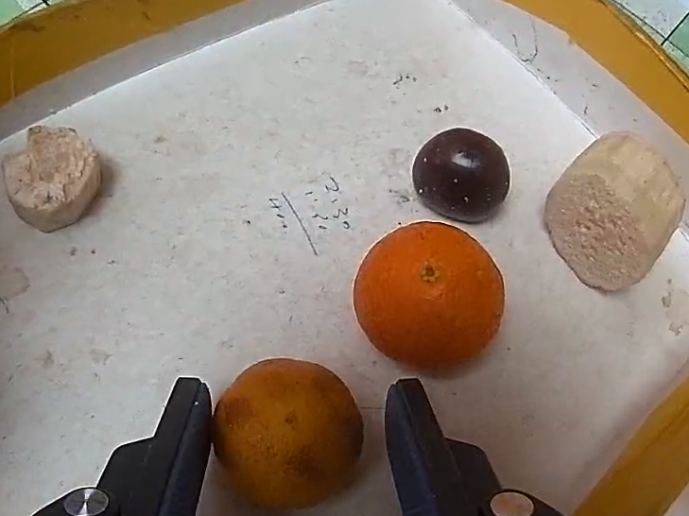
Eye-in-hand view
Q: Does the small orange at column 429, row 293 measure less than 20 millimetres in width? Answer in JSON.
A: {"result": false}
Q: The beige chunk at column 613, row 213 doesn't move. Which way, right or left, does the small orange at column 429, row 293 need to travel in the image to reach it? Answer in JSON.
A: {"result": "right"}
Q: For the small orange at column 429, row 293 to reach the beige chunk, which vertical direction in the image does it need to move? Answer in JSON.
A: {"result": "up"}
